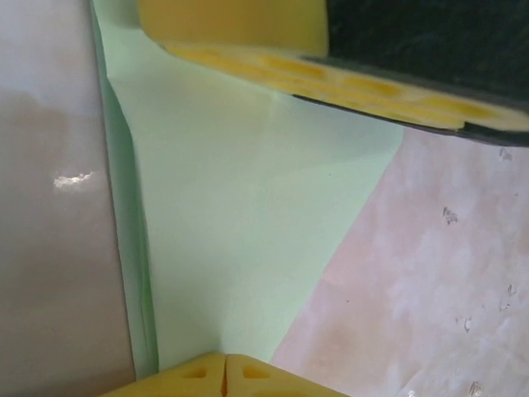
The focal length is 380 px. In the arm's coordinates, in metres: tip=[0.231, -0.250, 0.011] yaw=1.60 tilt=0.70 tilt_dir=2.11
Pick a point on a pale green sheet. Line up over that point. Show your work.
Pale green sheet: pixel (257, 177)
Spot straight below the gripper: (222, 369)
Error right in the image ≈ 0.010 m
Error up in the image ≈ 0.048 m
Image right, in the arm's axes = (cos(yaw), sin(yaw)) = (cos(1.60), sin(1.60)) = (-0.029, 1.000)
Image up, in the arm's axes = (-sin(yaw), cos(yaw)) = (-1.000, -0.029)
Move = error right × image right + error up × image up = 0.010 × (-0.029, 1.000) + 0.048 × (-1.000, -0.029) = (-0.048, 0.009) m
Target = tip + move = (0.231, -0.250) + (-0.048, 0.009) = (0.183, -0.241) m
Distance to move = √((-0.048)² + 0.009²) = 0.049 m
Lined up already (within 0.02 m)? 0.049 ≥ 0.02, so no
